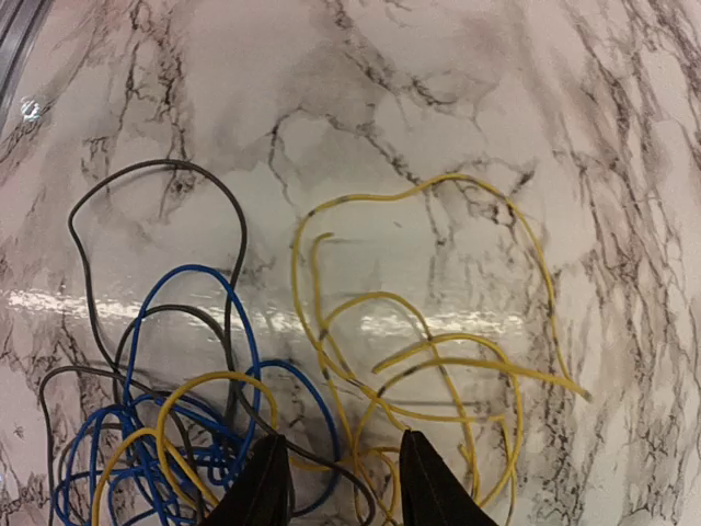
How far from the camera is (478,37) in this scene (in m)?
0.140

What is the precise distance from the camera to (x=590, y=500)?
0.373ft

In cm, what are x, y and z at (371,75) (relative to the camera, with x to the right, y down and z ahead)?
(1.2, -7.2, 13.6)

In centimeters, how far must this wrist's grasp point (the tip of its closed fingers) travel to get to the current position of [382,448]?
3.0

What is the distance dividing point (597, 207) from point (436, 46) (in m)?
0.095

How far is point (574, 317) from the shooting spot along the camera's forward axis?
0.408 ft

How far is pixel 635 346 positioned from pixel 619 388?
0.062ft

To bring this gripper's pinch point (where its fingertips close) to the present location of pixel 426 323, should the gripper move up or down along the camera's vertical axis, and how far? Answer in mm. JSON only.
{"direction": "up", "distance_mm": 30}

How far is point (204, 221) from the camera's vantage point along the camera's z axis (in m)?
0.127

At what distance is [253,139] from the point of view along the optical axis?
0.431 ft

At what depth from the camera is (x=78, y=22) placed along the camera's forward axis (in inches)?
5.57

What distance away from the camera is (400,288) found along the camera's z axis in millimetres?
125

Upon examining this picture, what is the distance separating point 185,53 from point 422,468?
0.565 ft

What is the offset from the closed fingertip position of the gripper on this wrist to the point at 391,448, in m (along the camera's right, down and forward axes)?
(0.016, 0.013, 0.024)

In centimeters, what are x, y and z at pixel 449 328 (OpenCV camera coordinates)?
(3.7, 2.3, 12.3)

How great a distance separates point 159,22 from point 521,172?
0.174m

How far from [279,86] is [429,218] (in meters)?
0.076

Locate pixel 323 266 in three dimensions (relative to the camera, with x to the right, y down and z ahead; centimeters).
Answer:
(-0.6, 0.2, 12.5)

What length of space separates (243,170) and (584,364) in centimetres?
14.8

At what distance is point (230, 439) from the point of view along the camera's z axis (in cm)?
11.5

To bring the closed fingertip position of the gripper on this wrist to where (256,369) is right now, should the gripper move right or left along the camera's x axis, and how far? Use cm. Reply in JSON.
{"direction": "left", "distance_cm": 2.9}

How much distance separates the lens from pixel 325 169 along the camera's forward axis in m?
0.130
